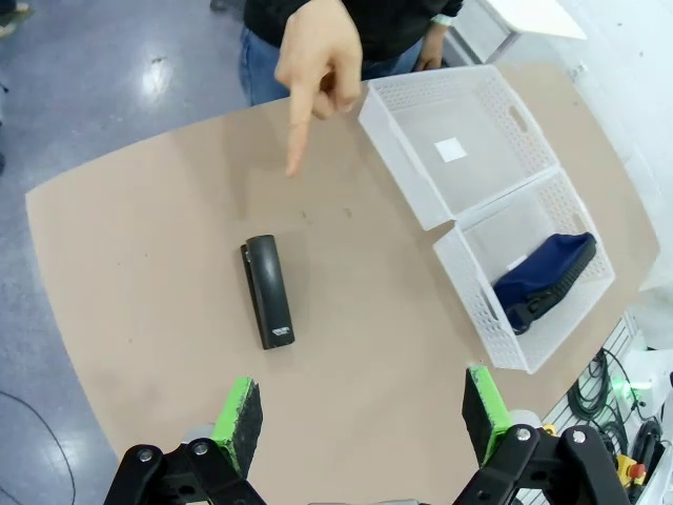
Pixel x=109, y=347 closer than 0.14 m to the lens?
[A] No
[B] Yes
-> A
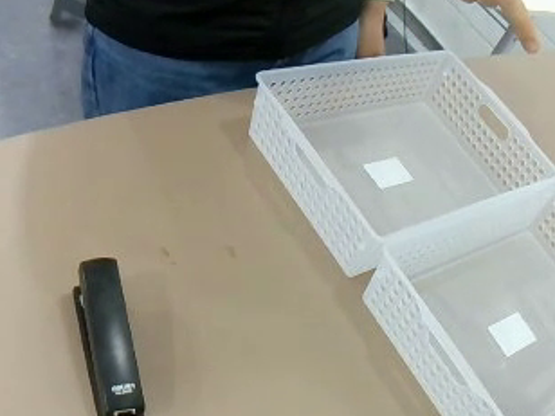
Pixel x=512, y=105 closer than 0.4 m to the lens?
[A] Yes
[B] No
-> B
